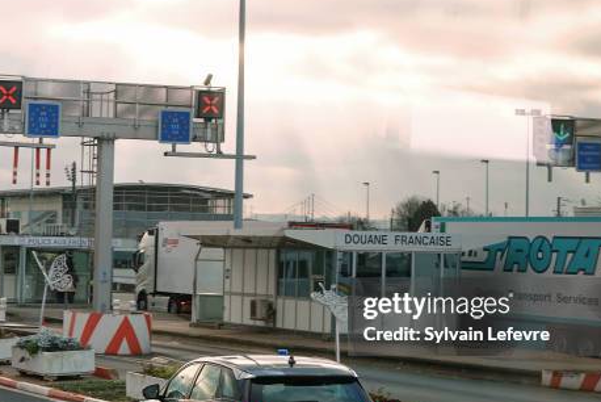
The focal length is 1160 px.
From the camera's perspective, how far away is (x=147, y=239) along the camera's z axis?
167ft

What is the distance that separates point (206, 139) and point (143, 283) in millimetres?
19459

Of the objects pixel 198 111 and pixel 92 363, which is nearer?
pixel 92 363

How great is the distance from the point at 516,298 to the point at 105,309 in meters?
11.8

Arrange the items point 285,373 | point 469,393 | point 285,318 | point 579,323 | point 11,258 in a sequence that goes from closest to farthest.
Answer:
point 285,373 → point 469,393 → point 579,323 → point 285,318 → point 11,258

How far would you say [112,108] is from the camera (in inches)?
1227

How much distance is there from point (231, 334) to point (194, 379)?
84.4 ft

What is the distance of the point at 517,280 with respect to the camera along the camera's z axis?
34.6 metres

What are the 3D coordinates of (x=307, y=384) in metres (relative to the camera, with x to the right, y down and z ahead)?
(0.06, 1.57, 9.95)

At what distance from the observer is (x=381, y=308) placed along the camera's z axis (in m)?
31.8

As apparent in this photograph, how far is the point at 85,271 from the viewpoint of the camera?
5075cm

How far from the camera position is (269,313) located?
119 ft

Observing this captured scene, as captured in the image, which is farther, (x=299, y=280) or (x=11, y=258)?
(x=11, y=258)

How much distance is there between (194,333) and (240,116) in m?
7.30

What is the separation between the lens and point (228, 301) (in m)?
39.0

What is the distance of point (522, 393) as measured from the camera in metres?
22.9

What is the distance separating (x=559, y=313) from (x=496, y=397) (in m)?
10.6

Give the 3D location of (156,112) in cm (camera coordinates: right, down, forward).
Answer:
(-390, -240, 3152)

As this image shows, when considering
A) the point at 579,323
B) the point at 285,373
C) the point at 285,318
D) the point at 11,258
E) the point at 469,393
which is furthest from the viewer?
the point at 11,258

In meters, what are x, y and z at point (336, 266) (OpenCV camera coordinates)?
(1.02, 1.83, 32.68)

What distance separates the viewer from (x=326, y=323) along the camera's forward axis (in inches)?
1317

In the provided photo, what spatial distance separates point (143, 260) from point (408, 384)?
2830cm

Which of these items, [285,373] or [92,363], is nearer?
[285,373]
